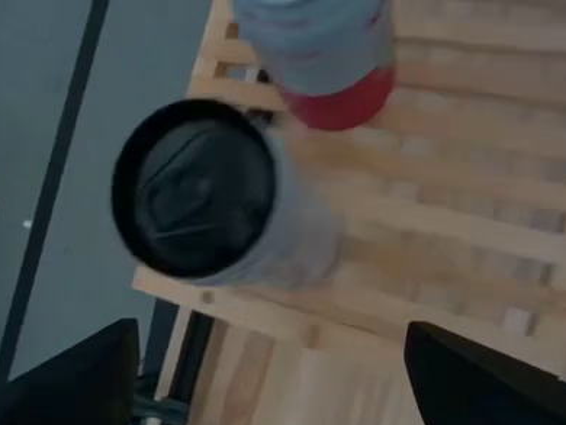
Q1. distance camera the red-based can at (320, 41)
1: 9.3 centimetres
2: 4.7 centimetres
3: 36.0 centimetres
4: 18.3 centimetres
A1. 4

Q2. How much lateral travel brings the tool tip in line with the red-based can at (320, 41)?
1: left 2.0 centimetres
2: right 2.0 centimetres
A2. 2

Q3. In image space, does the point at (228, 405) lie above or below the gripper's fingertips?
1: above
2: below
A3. 2

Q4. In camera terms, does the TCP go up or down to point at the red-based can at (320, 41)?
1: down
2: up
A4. 2

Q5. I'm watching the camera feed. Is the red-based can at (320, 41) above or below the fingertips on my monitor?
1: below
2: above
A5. 2

